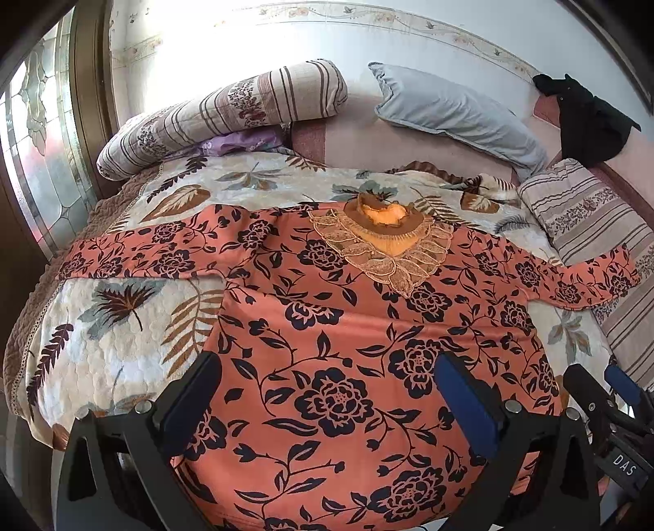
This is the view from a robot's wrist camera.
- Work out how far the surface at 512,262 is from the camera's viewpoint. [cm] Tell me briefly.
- Around 41.4 centimetres.
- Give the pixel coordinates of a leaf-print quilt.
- 123,319
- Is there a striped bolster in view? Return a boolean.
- true
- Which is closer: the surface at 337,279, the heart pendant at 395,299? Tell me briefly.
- The camera can't see the heart pendant from here.
